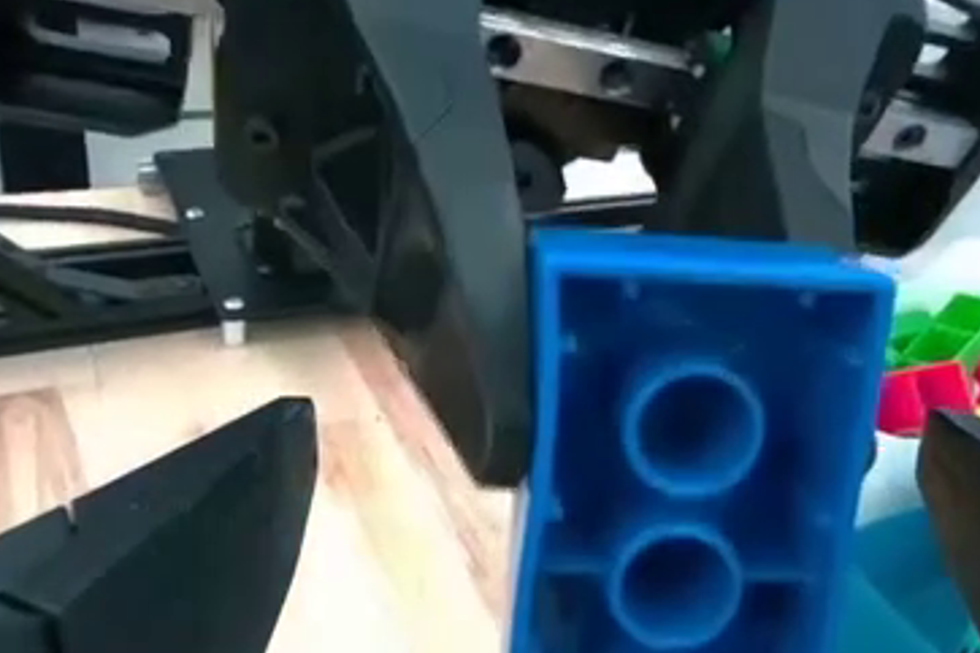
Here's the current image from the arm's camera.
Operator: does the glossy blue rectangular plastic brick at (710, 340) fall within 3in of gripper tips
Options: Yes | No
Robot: Yes
